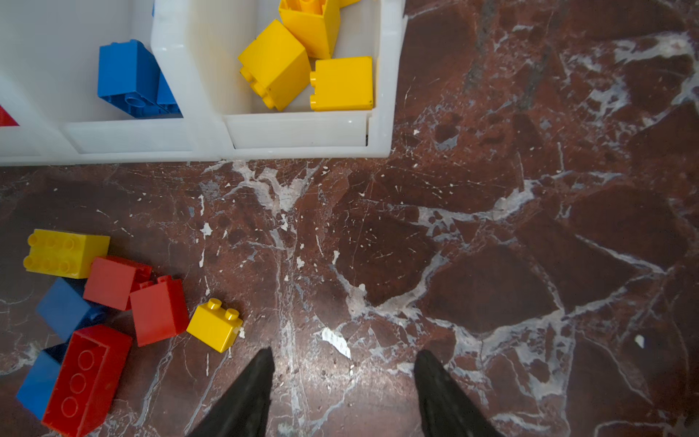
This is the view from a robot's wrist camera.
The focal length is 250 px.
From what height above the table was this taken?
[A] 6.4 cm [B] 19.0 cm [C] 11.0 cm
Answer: B
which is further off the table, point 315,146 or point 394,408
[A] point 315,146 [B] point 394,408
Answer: A
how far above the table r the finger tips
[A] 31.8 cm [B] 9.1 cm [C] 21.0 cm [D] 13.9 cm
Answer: B
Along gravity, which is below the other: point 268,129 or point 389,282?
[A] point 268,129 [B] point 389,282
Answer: B
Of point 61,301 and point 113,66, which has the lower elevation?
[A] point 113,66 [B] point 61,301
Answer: B
